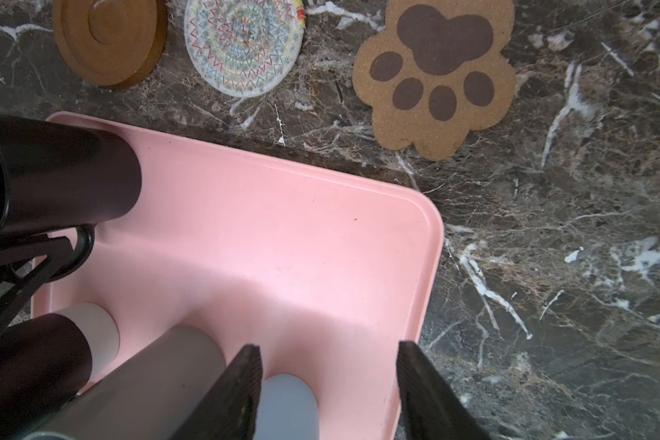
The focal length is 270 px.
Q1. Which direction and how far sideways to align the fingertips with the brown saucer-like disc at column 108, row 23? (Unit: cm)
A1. 20.0 centimeters to the left, roughly.

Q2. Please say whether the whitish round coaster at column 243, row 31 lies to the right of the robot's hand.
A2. No

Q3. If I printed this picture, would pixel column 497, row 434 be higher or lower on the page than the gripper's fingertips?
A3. Pixel column 497, row 434 is lower in the picture.

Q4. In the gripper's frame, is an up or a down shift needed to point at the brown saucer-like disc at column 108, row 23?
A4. It's up in the gripper's frame.

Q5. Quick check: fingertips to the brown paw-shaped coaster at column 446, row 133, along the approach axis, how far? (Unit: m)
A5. The brown paw-shaped coaster at column 446, row 133: 0.144 meters.

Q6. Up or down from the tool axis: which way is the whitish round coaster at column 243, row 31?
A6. In gripper coordinates, the vertical direction toward the whitish round coaster at column 243, row 31 is up.

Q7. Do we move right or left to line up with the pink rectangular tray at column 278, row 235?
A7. For the pink rectangular tray at column 278, row 235, it's left.

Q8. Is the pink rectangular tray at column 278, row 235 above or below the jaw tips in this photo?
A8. In the photo, the pink rectangular tray at column 278, row 235 is above the jaw tips.

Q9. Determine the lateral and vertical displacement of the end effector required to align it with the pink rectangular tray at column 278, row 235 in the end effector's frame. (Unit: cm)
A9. It's 4.6 centimeters to the left and 4.3 centimeters down.

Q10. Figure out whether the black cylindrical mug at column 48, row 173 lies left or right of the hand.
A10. Pretty sure it's left.

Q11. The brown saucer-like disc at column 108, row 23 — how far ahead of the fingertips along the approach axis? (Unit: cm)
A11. The brown saucer-like disc at column 108, row 23 is 22.0 centimeters ahead.

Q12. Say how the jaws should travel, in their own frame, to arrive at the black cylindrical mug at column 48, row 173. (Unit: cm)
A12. In the end effector's own frame, reaching the black cylindrical mug at column 48, row 173 takes a move of 19.3 centimeters to the left, 2.3 centimeters up and 11.0 centimeters forward.

